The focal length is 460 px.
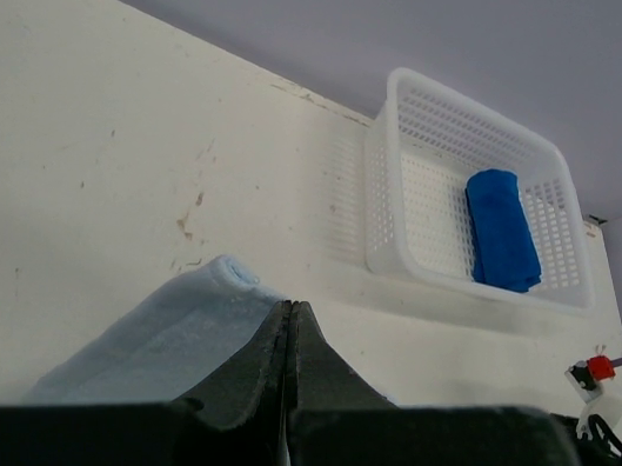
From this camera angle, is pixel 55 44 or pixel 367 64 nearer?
pixel 55 44

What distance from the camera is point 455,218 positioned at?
2.149ft

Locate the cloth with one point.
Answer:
(160,338)

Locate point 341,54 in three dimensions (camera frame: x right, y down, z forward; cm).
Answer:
(3.7, -21.5, 55.0)

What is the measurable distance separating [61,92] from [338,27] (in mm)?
294

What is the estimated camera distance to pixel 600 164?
733mm

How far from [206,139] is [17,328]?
24.9 centimetres

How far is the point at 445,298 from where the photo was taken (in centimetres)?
59.8

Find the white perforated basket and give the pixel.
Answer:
(406,179)

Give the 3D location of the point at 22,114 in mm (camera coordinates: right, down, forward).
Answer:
(-252, -103, 401)

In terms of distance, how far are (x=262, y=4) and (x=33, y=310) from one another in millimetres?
373

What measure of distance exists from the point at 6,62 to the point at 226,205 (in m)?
0.232

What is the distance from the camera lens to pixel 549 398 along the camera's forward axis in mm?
642

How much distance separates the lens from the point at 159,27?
504mm

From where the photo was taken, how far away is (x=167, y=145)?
0.464 meters

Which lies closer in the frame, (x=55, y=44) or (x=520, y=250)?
(x=55, y=44)

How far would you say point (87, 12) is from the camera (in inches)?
18.30

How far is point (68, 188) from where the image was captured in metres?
0.401

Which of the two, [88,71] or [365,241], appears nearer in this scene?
[88,71]
